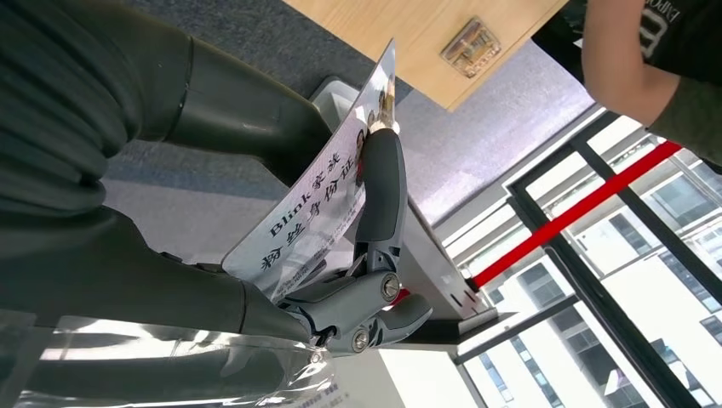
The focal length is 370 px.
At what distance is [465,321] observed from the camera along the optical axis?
979 millimetres

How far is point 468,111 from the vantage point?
210.9 cm

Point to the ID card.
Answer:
[319, 213]

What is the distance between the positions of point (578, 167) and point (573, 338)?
1.500m

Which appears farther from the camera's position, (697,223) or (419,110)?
(697,223)

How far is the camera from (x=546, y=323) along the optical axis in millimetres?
3094

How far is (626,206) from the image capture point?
2828 millimetres

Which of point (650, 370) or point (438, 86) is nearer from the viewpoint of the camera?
point (438, 86)

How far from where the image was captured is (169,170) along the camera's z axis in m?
1.458

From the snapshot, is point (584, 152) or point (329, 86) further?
point (584, 152)

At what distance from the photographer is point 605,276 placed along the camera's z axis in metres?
2.846

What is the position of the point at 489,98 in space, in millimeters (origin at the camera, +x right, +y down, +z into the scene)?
(738, -633, 2089)

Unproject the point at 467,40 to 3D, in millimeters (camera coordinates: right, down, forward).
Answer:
(131, -205, 444)

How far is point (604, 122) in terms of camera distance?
3.001 metres

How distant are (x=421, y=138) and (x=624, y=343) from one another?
205.4 cm

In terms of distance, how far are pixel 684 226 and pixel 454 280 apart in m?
2.503

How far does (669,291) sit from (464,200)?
1624 millimetres

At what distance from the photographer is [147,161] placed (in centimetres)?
137.1
